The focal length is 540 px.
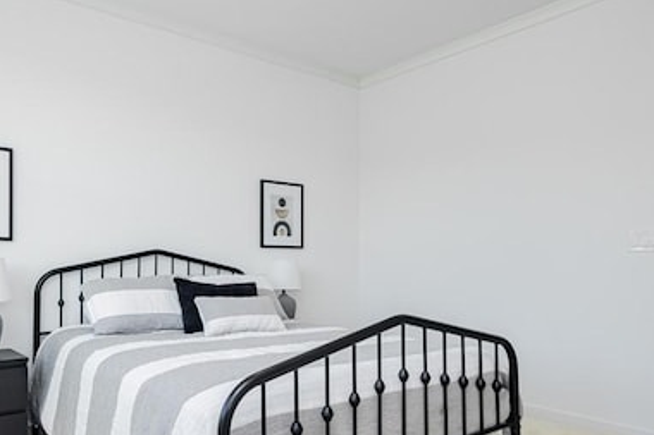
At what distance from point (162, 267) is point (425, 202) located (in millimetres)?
2282

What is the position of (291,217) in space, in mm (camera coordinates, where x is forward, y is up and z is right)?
(4653, -8, -320)

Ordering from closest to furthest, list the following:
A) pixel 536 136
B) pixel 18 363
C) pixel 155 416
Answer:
1. pixel 155 416
2. pixel 18 363
3. pixel 536 136

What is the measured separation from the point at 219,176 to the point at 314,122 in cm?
116

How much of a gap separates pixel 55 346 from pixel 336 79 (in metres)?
3.46

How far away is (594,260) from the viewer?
12.3 ft

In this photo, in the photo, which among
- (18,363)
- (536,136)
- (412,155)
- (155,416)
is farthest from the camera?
(412,155)

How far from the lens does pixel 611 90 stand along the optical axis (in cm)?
377

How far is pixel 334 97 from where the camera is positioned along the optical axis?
16.8 ft

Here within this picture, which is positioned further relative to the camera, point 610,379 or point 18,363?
point 610,379

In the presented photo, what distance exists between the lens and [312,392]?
1826 millimetres

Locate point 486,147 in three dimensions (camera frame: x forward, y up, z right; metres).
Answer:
(4.37, 0.52, 1.19)

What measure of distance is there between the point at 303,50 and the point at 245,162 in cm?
106

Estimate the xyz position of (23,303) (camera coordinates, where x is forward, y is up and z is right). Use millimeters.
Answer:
(3063, -524, -1866)

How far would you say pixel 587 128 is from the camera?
152 inches

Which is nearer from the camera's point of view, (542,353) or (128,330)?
(128,330)

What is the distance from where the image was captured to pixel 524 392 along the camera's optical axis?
3.99 m

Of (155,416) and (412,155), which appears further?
(412,155)

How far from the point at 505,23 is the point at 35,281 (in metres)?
3.74

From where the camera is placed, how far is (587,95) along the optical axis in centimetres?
387

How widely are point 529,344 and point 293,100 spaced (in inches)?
107

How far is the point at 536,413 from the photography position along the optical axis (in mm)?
3916

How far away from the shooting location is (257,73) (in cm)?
452
